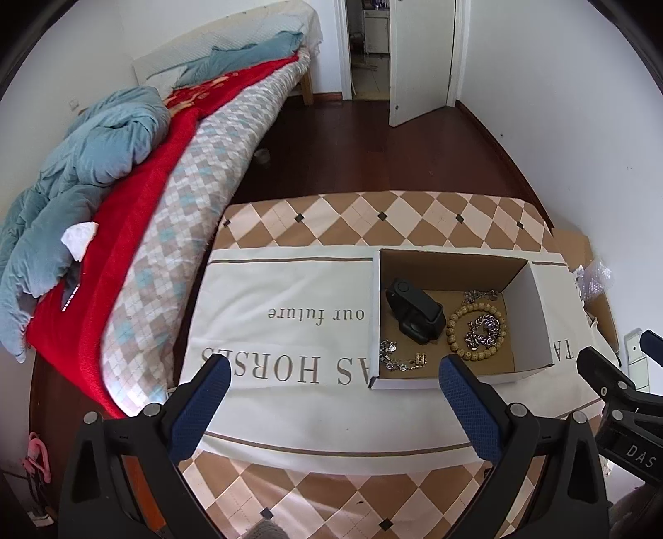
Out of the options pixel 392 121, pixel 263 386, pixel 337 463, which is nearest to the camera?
pixel 337 463

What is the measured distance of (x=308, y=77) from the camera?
1464mm

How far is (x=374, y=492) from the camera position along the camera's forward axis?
0.183m

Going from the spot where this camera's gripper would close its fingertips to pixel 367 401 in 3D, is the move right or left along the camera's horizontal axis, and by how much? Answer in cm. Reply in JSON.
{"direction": "right", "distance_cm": 3.4}

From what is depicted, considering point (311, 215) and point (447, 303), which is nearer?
point (447, 303)

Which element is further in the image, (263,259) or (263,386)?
(263,259)

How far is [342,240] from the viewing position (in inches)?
13.34

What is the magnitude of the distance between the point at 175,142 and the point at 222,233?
1.170 feet

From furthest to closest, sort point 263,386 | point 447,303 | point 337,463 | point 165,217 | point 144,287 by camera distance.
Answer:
1. point 165,217
2. point 144,287
3. point 447,303
4. point 263,386
5. point 337,463

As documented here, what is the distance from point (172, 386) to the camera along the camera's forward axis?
307 mm

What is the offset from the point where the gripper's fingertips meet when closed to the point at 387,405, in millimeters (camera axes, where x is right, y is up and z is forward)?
(54, -90, 100)

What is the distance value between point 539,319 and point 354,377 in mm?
205

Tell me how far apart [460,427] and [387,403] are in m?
0.086

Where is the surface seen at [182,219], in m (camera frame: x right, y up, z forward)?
(-0.273, 0.113, 0.393)

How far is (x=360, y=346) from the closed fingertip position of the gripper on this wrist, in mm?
142

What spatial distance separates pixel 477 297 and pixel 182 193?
0.533 m

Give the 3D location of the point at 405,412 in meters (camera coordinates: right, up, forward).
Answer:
(0.073, -0.132, 0.224)

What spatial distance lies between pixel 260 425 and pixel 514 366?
0.291m

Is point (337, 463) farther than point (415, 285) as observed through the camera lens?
No

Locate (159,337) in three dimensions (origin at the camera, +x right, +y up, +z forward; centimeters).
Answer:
(-26.2, -8.5, 31.0)

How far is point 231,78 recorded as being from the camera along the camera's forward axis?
918mm

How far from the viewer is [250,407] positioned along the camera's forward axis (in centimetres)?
23.7

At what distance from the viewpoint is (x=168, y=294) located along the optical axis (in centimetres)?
34.0

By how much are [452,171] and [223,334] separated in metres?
1.282

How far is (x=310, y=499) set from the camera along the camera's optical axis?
0.599 ft

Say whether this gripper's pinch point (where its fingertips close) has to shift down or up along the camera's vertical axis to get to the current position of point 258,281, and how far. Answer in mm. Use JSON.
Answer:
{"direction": "up", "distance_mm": 35}

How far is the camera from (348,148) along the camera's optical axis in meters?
1.254
